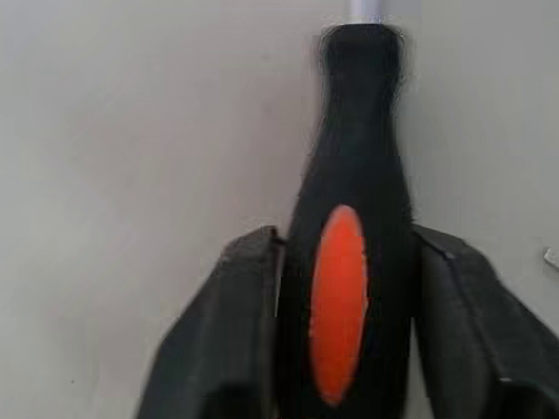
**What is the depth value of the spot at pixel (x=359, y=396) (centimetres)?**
8.0 cm

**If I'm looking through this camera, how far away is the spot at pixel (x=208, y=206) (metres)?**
0.108 m

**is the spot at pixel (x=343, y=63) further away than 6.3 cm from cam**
yep

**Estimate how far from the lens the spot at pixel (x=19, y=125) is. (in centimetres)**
12.2 cm

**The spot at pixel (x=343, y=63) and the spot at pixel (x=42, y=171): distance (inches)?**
2.9 in

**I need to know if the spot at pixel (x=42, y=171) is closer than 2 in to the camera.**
nope

